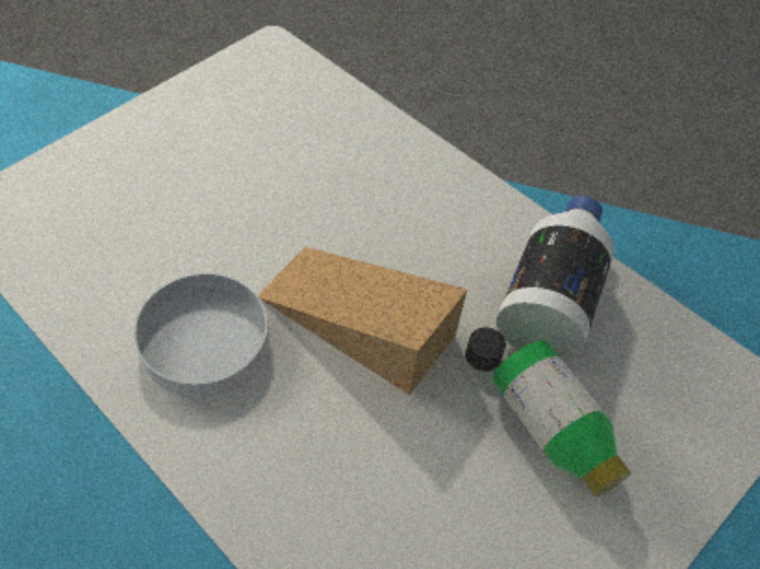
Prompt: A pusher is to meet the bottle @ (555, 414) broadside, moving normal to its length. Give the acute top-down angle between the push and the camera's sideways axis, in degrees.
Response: 34

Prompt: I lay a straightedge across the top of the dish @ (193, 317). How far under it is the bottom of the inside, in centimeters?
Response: 2.0

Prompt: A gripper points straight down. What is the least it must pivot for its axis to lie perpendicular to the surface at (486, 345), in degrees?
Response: 1

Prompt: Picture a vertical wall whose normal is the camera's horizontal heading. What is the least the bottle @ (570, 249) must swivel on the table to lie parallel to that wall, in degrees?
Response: 67

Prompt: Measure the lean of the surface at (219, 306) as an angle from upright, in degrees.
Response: 90

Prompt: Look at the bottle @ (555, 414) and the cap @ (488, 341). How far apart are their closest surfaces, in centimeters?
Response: 1.4

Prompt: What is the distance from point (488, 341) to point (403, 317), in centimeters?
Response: 7.6

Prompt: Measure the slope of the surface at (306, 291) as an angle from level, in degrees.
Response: 23

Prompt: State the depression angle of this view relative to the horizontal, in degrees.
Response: 54

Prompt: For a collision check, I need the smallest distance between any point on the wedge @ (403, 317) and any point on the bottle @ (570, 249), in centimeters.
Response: 2.7

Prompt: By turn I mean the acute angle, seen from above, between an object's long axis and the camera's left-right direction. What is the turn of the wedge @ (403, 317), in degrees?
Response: 35

